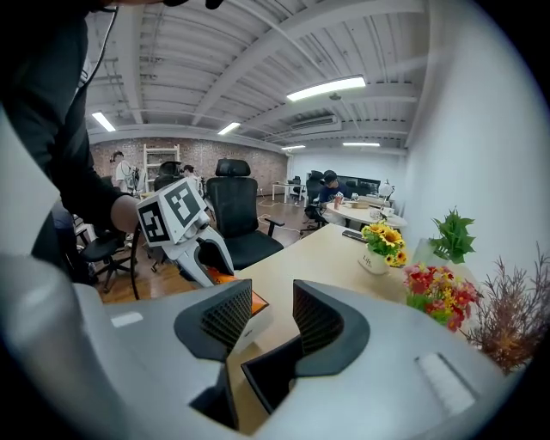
Is the orange pack at (255, 301) or is the spot at pixel (373, 115) the farther one from the camera?
spot at pixel (373, 115)

So which is further, the spot at pixel (164, 202) or the spot at pixel (193, 220)?
spot at pixel (193, 220)

What's the distance to the spot at pixel (275, 131) from the camera position, in m? Leave out the unit.
4.35

what depth is the spot at pixel (252, 328) at
(in m) Leave out the unit.
0.23

What depth does the camera see the spot at pixel (334, 117) at, in m? Leave out the unit.
2.70

What distance separates the spot at pixel (165, 142) from the camera, in m? Leave out the unit.
3.09

Give me the direct distance from the spot at pixel (373, 115) to the orange pack at (255, 301). (in m) Leave out the unit.
4.42

